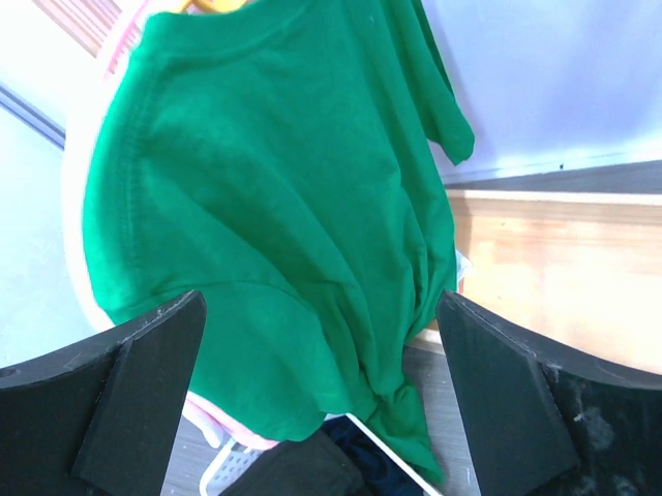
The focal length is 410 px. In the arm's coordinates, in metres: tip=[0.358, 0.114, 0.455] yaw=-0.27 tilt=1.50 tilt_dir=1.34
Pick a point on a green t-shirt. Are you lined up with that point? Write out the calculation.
Green t-shirt: at (263, 178)
Where the gripper would land if lowered straight down: (486, 461)
Offset right in the image: about -0.057 m
Offset up in the image: about 0.117 m
Image right, in the arm's axes = (cos(yaw), sin(yaw)) = (cos(-0.27), sin(-0.27)) = (0.964, -0.267)
Image up, in the arm's axes = (-sin(yaw), cos(yaw)) = (0.267, 0.964)
Move = offset right * image right + offset up * image up = -0.057 * (0.964, -0.267) + 0.117 * (0.267, 0.964) = (-0.024, 0.128) m
Target = tip + move = (0.358, 0.114) + (-0.024, 0.128) = (0.334, 0.242) m
Length of the move = sqrt((-0.024)^2 + 0.128^2) = 0.130 m
Lined up (within 0.02 m)? 0.130 >= 0.02, so no
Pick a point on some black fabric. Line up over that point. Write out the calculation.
Black fabric: at (311, 467)
Where the gripper would land if lowered straight down: (486, 461)
Offset right in the image: about -0.163 m
Offset up in the image: about -0.012 m
Image right, in the arm's axes = (cos(yaw), sin(yaw)) = (cos(-0.27), sin(-0.27)) = (0.964, -0.267)
Image up, in the arm's axes = (-sin(yaw), cos(yaw)) = (0.267, 0.964)
Move = offset right * image right + offset up * image up = -0.163 * (0.964, -0.267) + (-0.012) * (0.267, 0.964) = (-0.160, 0.032) m
Target = tip + move = (0.358, 0.114) + (-0.160, 0.032) = (0.198, 0.146) m
Length of the move = sqrt((-0.160)^2 + 0.032^2) = 0.163 m
Lined up before moving (within 0.02 m)? 0.163 >= 0.02, so no
